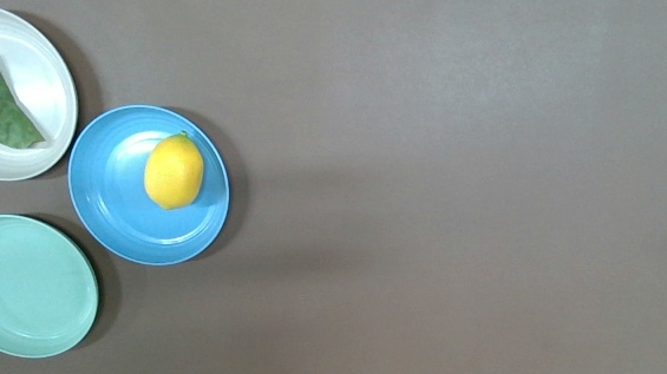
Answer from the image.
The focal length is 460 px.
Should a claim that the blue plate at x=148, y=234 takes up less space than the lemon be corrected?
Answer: yes
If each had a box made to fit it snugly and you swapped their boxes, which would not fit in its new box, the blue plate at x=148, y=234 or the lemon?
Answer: the blue plate
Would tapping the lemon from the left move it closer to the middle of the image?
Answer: yes
